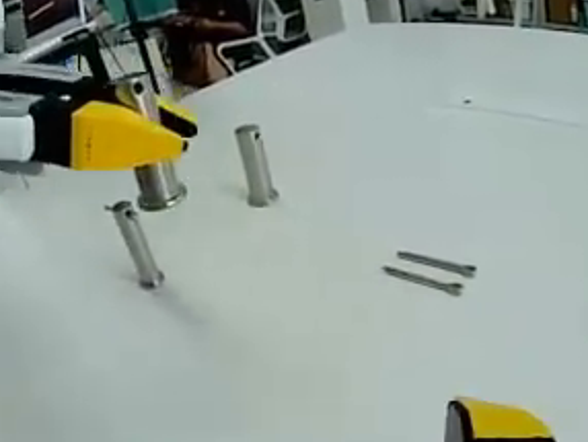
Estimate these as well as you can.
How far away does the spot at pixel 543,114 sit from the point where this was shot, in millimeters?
432
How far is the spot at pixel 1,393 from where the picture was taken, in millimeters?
207
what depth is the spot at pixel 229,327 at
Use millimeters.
244
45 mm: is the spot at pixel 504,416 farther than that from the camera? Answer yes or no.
Yes
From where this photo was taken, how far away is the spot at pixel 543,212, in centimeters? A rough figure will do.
29
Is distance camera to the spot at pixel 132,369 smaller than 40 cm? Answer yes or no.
Yes
